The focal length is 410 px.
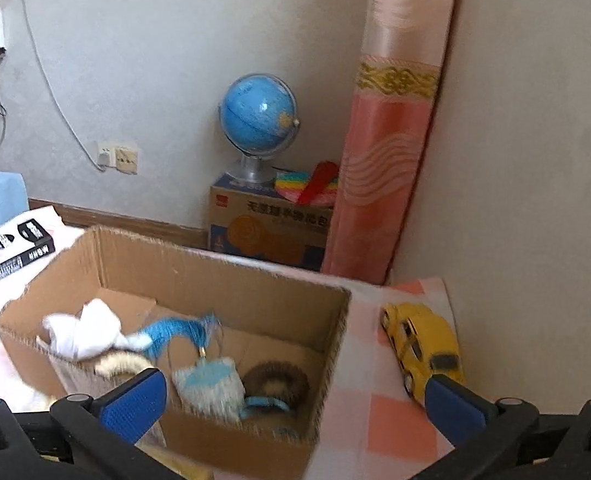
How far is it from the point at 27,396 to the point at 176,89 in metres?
1.094

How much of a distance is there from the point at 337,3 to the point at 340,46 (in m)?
0.127

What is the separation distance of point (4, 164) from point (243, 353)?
5.417 ft

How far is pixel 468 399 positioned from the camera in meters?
0.100

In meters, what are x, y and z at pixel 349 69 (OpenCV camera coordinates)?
(0.148, -0.477, 1.059)

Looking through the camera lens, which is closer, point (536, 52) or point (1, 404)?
point (1, 404)

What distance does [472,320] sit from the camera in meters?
0.346

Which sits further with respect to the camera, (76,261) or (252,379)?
(76,261)

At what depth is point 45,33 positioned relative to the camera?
1.094 m

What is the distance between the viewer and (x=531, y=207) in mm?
273

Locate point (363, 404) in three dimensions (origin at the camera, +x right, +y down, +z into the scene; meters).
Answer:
(0.052, 0.125, 0.291)

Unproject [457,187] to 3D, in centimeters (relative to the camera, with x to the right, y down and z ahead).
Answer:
(20.6, -7.1, 49.0)

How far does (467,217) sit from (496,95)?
145mm

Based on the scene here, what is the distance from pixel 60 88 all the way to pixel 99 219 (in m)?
0.521

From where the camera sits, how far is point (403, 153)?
743mm

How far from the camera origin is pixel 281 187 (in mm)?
1060

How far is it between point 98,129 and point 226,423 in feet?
4.392

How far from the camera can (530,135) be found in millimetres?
293

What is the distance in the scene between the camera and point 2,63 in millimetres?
1153

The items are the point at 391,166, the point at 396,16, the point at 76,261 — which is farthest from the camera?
the point at 391,166

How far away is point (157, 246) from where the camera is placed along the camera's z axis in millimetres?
320

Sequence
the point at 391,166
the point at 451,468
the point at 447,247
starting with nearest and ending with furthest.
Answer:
the point at 451,468 < the point at 447,247 < the point at 391,166

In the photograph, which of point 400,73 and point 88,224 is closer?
point 400,73
